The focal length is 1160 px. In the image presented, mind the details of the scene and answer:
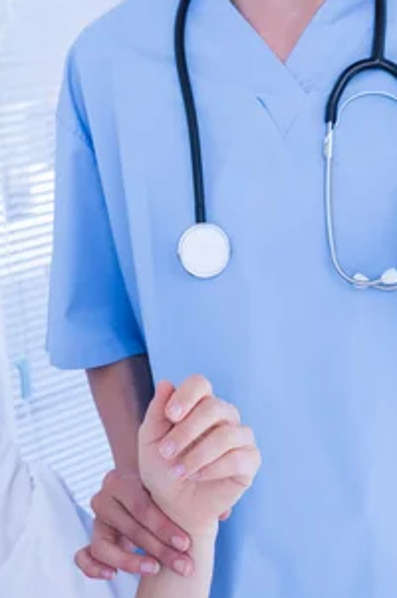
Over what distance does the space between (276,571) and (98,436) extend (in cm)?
158

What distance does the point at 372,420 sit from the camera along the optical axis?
107 cm

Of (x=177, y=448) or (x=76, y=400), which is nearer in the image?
(x=177, y=448)

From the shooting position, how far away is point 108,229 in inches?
47.6

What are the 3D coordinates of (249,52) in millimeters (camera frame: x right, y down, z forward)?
(49, -240, 1112)

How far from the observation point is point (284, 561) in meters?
1.11

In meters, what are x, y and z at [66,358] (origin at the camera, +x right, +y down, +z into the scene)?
(-0.14, 0.06, 1.22)

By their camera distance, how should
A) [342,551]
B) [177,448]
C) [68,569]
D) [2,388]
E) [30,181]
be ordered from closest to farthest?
[177,448] → [342,551] → [68,569] → [2,388] → [30,181]

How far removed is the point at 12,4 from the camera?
2.39 m

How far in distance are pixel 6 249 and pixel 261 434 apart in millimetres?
1473

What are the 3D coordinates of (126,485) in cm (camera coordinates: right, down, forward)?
(-7, 17, 106)

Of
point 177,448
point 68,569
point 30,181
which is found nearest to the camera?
point 177,448

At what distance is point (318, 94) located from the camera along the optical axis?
3.54 ft

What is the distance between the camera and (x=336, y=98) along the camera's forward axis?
3.42 ft

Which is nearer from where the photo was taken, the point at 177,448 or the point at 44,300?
the point at 177,448

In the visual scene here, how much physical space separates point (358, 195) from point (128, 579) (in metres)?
0.55

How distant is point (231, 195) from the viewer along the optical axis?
1074mm

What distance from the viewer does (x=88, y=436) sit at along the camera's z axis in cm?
265

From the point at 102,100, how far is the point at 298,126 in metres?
0.21

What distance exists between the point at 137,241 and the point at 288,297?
0.16 m

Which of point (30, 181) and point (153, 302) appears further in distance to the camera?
point (30, 181)

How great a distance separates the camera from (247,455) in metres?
0.94

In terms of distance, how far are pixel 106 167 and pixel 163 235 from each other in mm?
104
